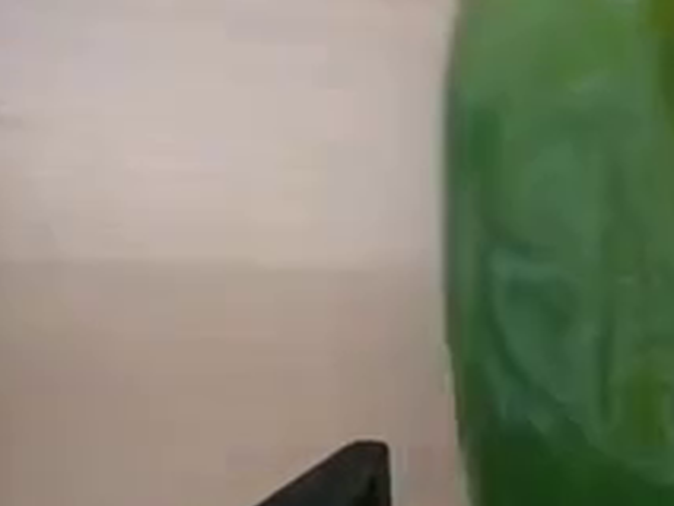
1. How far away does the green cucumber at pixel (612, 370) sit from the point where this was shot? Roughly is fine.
10 cm.
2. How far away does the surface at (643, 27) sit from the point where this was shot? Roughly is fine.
11 cm.
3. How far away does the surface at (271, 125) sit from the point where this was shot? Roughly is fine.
14 cm.
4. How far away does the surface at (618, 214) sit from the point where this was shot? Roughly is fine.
11 cm.
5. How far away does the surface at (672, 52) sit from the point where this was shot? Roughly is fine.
11 cm.
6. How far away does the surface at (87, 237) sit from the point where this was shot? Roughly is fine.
15 cm.
